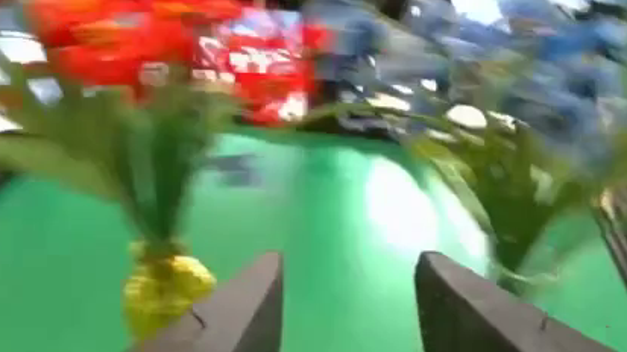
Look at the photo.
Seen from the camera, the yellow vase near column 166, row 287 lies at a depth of 0.316 m.
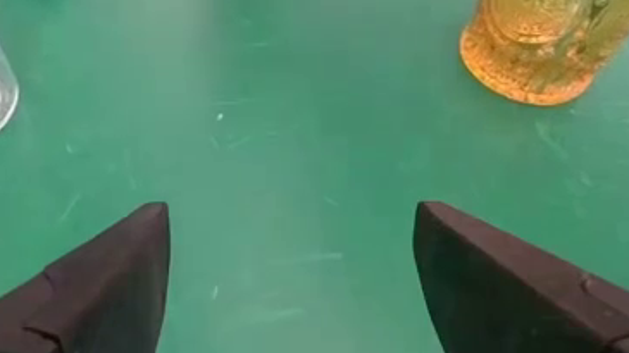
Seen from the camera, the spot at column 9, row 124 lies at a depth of 0.223 m.
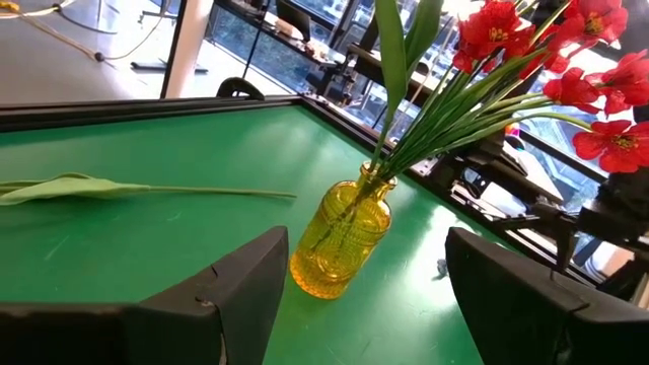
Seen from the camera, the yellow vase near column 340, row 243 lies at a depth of 0.289 m.
